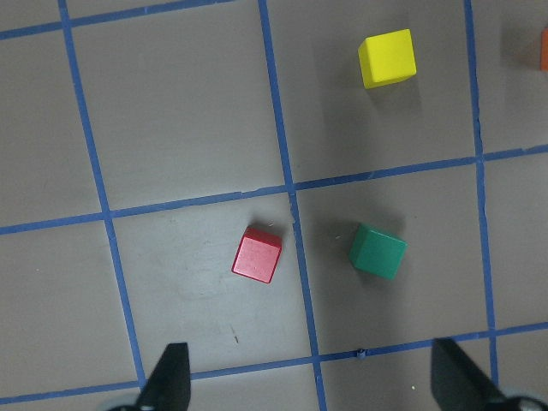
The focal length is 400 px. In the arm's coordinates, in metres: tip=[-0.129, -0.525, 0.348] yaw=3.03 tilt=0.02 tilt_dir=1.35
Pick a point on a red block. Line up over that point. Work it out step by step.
Red block: pixel (259, 250)
Going straight down, the gripper lands at: (288, 215)
Offset right in the image ≈ -0.035 m
Offset up in the image ≈ -0.034 m
Image right, in the arm's axes = (cos(yaw), sin(yaw)) = (cos(3.03), sin(3.03)) = (-0.994, 0.111)
Image up, in the arm's axes = (-sin(yaw), cos(yaw)) = (-0.111, -0.994)
Move = offset right × image right + offset up × image up = -0.035 × (-0.994, 0.111) + (-0.034) × (-0.111, -0.994) = (0.039, 0.030) m
Goal = tip + move = (-0.129, -0.525) + (0.039, 0.030) = (-0.090, -0.495) m
Length of the move = √(0.039² + 0.030²) = 0.049 m
Already lined up (within 0.02 m)? 0.049 ≥ 0.02, so no
